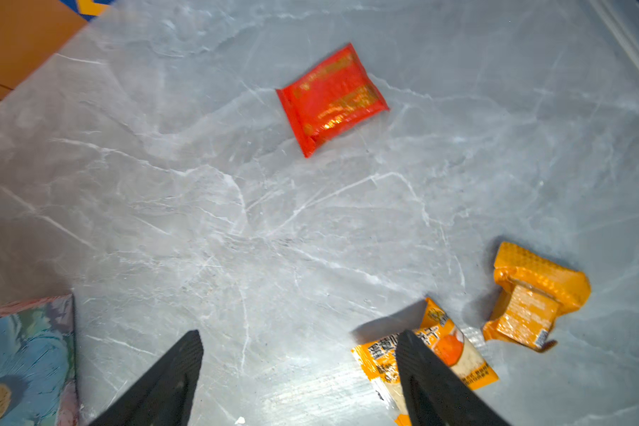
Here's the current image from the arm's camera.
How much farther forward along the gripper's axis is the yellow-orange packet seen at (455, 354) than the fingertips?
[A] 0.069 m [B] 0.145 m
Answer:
A
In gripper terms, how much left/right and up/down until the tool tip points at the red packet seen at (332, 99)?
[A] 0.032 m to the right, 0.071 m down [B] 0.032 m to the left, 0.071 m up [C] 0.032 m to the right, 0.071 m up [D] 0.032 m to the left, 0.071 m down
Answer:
C
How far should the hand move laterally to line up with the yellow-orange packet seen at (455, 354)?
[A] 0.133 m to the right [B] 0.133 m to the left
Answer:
A
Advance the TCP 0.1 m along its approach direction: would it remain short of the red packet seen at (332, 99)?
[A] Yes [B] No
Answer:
A
